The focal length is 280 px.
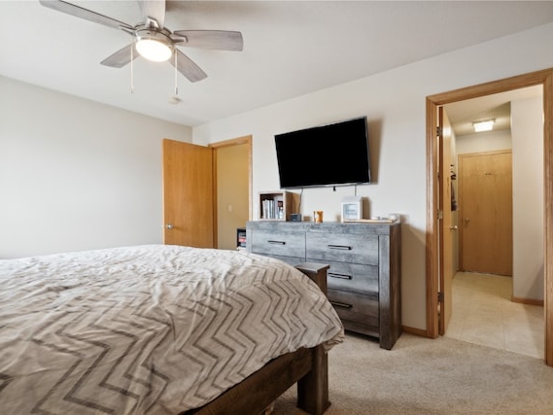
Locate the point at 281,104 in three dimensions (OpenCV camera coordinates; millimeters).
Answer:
(60, -1274, 3478)

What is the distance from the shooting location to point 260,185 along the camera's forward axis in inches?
145

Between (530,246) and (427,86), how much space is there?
240 centimetres

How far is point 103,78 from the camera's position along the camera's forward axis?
284 cm

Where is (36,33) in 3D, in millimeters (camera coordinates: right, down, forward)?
(-1790, -1297, 2101)

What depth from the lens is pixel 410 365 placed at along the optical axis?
2.02 meters

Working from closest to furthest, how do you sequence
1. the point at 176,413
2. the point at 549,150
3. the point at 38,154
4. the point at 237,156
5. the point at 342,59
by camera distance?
the point at 176,413 → the point at 549,150 → the point at 342,59 → the point at 38,154 → the point at 237,156

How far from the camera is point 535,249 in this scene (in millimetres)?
3292

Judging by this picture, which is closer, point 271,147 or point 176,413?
point 176,413

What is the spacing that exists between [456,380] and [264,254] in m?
1.86

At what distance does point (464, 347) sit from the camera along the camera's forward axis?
2285 millimetres

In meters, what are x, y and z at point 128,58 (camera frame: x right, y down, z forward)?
(-1.05, -1.06, 2.00)

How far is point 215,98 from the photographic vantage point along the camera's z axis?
338 cm

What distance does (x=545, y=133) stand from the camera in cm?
201

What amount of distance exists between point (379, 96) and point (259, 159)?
5.25ft

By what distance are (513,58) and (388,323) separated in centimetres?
226

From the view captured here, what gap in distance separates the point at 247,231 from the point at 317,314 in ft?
6.08

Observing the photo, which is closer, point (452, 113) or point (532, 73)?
point (532, 73)

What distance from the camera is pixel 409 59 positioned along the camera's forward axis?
2.52 metres

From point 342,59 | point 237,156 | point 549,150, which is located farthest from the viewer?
point 237,156

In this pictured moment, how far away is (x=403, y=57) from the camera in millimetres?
2482

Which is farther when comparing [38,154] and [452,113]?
[452,113]

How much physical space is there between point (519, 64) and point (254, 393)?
2.84 metres
